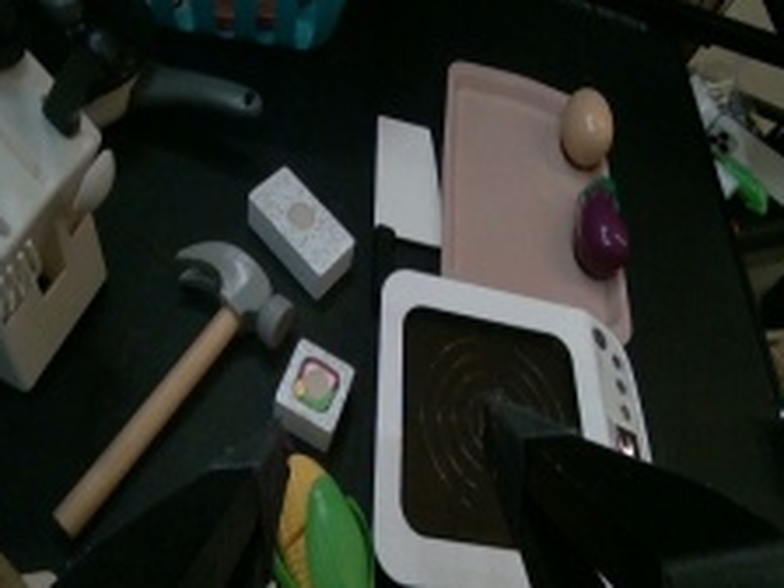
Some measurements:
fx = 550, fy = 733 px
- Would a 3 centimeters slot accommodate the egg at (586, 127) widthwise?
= no
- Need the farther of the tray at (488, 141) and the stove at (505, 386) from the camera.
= tray
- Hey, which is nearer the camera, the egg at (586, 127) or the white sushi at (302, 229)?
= white sushi
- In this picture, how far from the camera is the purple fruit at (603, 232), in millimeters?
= 409
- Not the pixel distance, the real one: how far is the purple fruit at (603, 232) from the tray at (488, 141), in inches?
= 4.6
